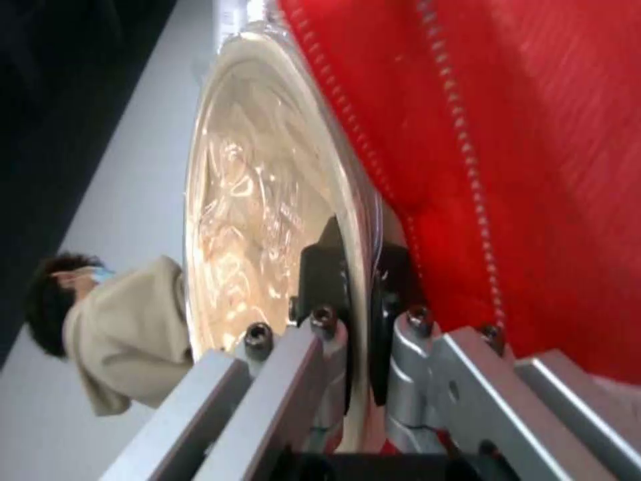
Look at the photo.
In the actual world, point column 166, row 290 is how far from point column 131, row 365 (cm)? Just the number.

18

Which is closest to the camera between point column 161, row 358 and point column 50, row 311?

point column 161, row 358

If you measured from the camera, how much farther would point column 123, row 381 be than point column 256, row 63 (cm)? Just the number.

64

